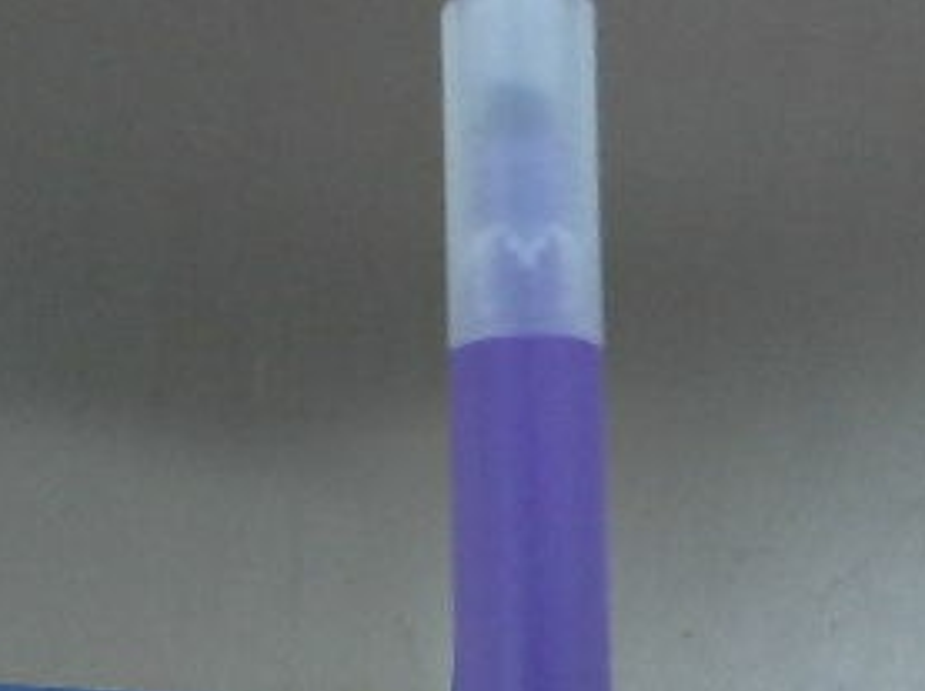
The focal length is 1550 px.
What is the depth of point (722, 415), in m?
0.417
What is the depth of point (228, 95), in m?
0.404
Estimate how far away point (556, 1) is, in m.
0.162
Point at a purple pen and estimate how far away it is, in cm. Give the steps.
Position in the image: (519, 31)
Edges: (454, 654), (604, 651)
Size in the image = √((604 − 454)² + (654 − 651)²) = 150 px
Physical size ≈ 1.5 cm
Distance = focal length × physical size / size in the image = 1550 × 1.5 / 150 = 15.5 cm
